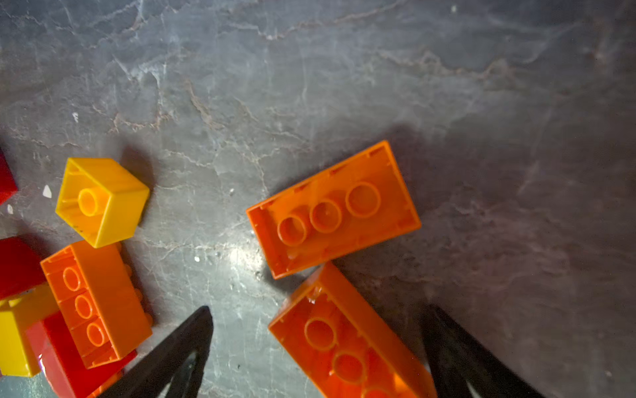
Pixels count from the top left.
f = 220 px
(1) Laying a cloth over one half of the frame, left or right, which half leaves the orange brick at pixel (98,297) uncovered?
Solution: right
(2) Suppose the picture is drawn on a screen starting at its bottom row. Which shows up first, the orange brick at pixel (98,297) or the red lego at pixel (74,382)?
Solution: the red lego
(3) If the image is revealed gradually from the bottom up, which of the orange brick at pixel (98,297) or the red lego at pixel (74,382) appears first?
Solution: the red lego
